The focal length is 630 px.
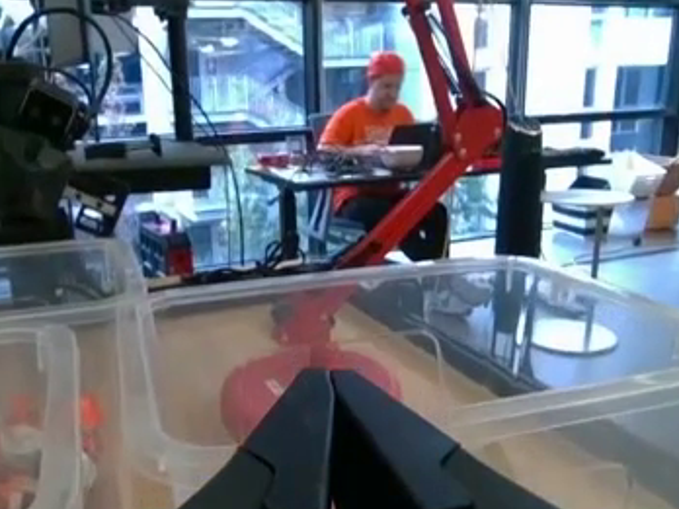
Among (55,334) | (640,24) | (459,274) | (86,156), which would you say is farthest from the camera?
(640,24)

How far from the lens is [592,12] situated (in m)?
5.011

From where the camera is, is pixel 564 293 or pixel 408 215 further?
pixel 408 215

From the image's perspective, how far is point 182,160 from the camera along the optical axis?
1256mm

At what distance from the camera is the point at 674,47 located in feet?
17.143

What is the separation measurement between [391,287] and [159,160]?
932 millimetres

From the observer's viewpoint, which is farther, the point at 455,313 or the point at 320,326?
the point at 455,313

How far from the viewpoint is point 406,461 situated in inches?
2.77

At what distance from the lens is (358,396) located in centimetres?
9.1

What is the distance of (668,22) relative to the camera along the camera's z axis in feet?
17.058

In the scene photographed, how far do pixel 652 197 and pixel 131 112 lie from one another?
12.546 ft

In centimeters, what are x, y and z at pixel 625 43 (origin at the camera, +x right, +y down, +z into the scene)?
(216.7, -160.6, 514.0)

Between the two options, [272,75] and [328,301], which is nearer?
[328,301]

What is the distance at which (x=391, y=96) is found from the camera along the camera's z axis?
3318 millimetres

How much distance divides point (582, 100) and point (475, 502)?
5.533 metres

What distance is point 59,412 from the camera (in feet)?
0.826

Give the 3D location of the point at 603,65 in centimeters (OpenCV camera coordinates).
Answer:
(200.6, -144.4, 512.8)

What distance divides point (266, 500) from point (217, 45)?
14.289 ft

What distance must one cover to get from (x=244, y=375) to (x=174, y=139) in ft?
4.239

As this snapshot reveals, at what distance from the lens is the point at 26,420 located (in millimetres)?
272

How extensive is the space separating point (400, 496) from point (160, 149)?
136.6 centimetres

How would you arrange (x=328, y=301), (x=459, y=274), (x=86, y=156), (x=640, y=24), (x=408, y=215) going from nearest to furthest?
(x=328, y=301) → (x=459, y=274) → (x=408, y=215) → (x=86, y=156) → (x=640, y=24)

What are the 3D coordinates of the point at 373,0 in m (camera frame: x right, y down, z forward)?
(0.216, -1.705, 4.381)
